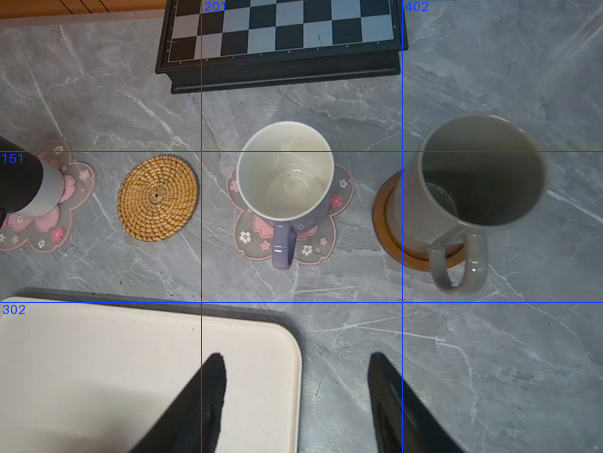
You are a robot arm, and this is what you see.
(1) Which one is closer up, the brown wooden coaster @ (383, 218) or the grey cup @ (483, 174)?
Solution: the grey cup
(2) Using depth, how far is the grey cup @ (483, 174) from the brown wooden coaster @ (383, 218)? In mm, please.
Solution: 96 mm
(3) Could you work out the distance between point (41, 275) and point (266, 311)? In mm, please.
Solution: 296 mm
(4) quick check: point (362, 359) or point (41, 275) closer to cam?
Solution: point (362, 359)
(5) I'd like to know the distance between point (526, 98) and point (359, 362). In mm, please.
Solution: 343 mm
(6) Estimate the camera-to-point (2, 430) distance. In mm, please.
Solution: 285 mm
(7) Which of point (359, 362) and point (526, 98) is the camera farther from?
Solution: point (526, 98)
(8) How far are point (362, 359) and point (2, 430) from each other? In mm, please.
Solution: 400 mm
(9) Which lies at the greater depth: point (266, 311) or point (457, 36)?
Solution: point (457, 36)
